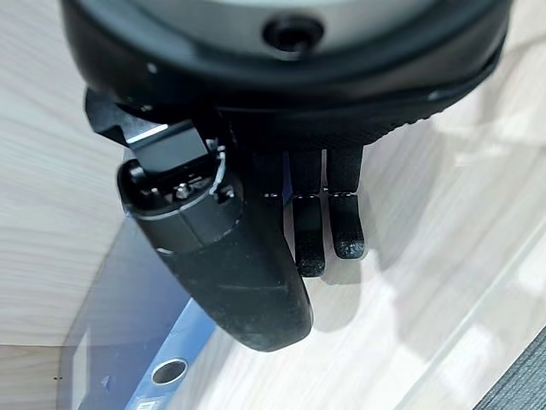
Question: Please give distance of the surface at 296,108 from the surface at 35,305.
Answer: 453 millimeters

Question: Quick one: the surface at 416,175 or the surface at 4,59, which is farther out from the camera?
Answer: the surface at 4,59

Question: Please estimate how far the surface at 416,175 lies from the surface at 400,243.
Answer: 34 millimeters

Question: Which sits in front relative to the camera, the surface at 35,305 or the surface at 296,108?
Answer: the surface at 296,108

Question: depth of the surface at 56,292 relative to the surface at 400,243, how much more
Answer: 226 millimeters

